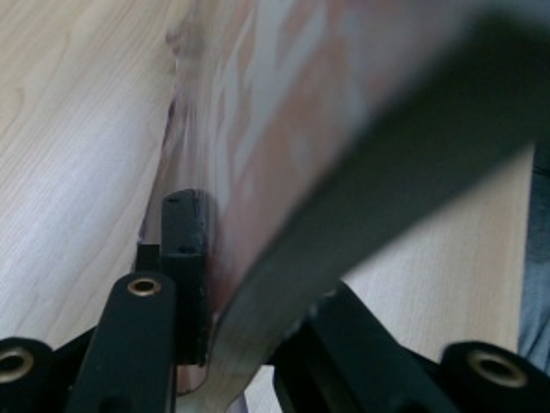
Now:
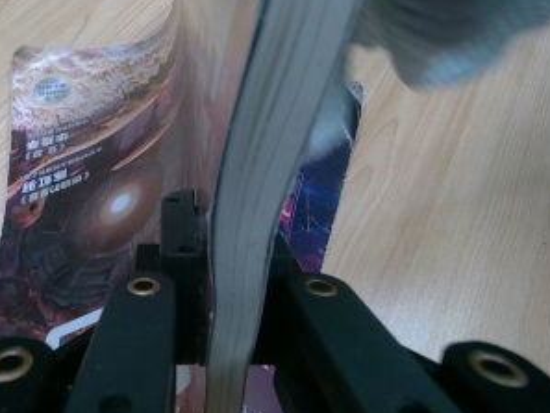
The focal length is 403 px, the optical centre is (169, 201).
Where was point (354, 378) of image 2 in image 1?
on the gripper
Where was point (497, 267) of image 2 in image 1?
[449, 227]
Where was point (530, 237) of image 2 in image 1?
[474, 199]
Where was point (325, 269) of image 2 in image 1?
hidden
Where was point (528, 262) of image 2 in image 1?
[473, 219]
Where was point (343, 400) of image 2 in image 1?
on the gripper
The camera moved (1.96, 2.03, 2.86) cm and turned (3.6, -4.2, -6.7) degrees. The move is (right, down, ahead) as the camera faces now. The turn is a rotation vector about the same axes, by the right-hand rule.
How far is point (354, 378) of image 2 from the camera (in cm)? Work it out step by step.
Match in image 1: it moves with the camera, so can't triangulate
Depth by eye: about 5.3 cm
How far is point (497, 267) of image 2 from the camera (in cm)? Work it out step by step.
Match in image 1: (449, 227)
Lens distortion: small
Without the rotation = (449, 227) rotated by (-3.6, 4.2, 6.7) degrees = (491, 291)
Parallax in y = 291 - 267 = 24 px
Pixels from centre = 291 - 201 = 90 px
Depth = (focal length * move down - pixels from centre * move ahead) / parallax = (403 * 2.03 - 90 * 2.86) / 24 = (818.09 - 257.4) / 24 = 560.69 / 24 = 23.4 cm
